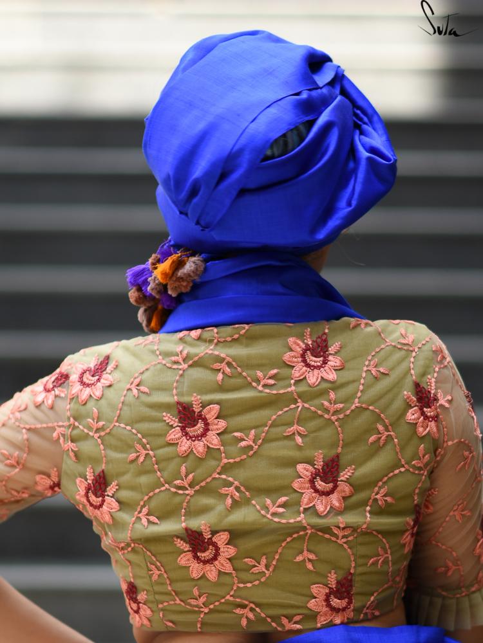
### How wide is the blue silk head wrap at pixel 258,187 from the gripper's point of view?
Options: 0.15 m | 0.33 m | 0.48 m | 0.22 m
0.22 m

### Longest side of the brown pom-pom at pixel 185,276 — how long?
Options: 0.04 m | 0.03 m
0.04 m

